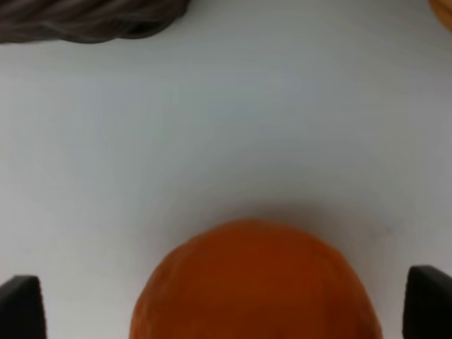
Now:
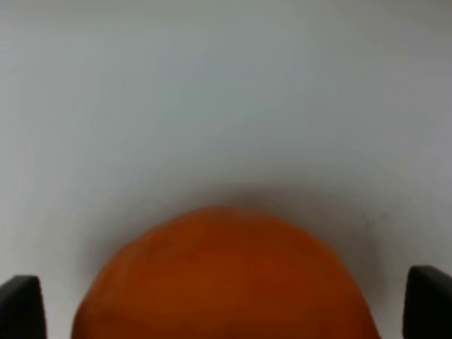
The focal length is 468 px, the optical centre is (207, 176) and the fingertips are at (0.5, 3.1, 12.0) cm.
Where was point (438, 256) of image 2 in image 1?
[438, 261]
